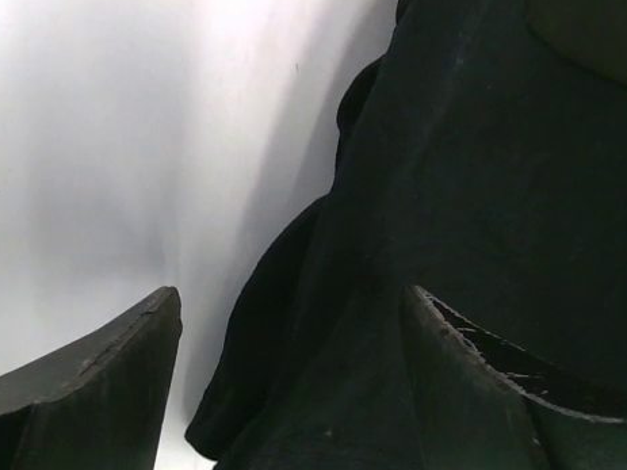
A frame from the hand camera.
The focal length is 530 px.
Question: Distance from camera to the point at column 511, row 249 minus distance to the point at column 118, row 352: what is it?
Answer: approximately 98mm

Question: How far apart are the point at column 118, row 352 and the point at column 289, row 134 in real space, point to point?
Answer: approximately 97mm

Question: Out of the point at column 595, row 102 and the point at column 289, row 134, which one is the farther away?
Answer: the point at column 595, row 102

